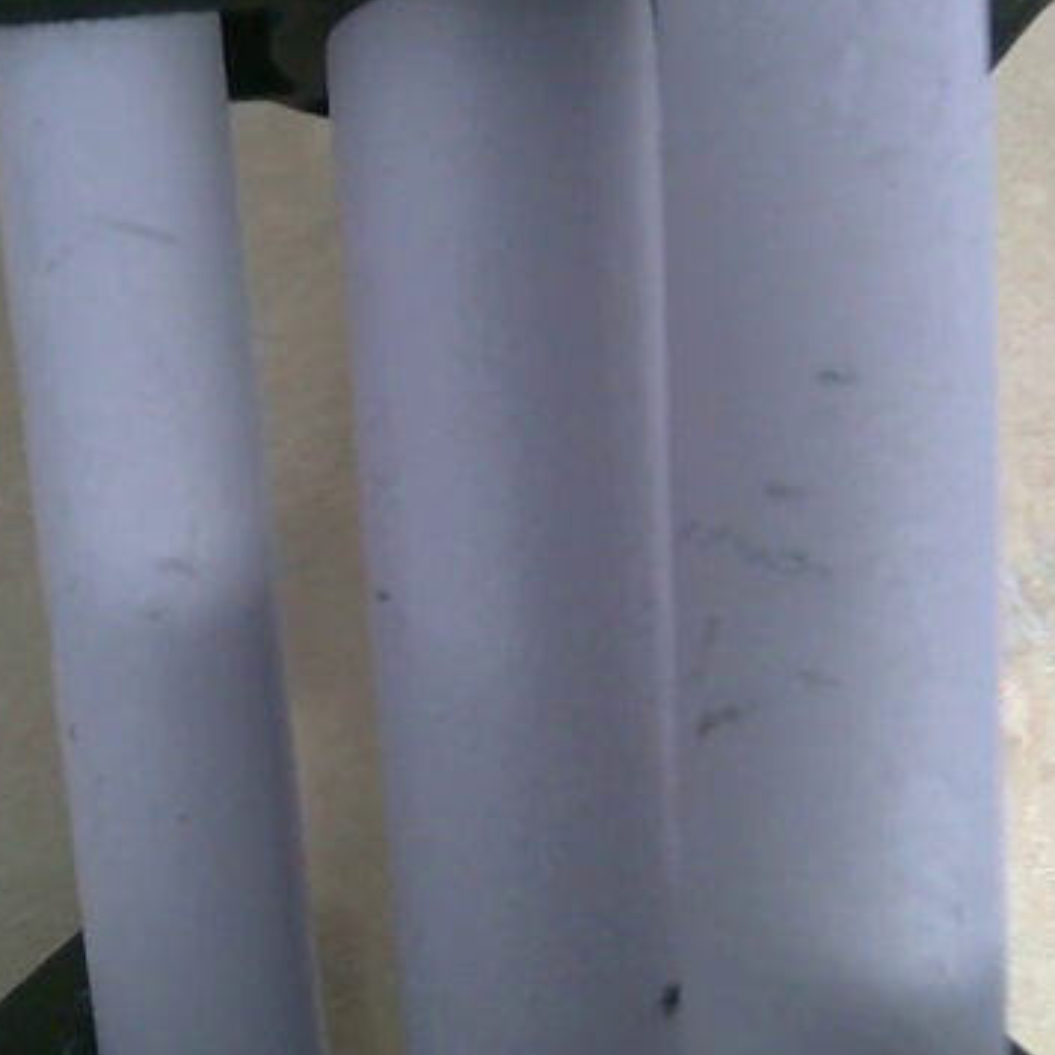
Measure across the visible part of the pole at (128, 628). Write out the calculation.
True span ≈ 1.1 cm
Edges: (50, 637), (271, 613)
Apparent span = √((271 - 50)² + (637 - 613)²) = 222 px
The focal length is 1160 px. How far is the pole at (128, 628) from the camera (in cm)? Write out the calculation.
Distance = focal length × true span / apparent span = 1160 × 1.1 / 222 = 5.7 cm
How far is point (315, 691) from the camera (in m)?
0.10
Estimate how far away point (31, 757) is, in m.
0.10
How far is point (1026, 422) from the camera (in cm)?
15.0
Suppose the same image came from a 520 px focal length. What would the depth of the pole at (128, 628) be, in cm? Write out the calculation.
Distance = focal length × true span / apparent span = 520 × 1.1 / 222 = 2.6 cm
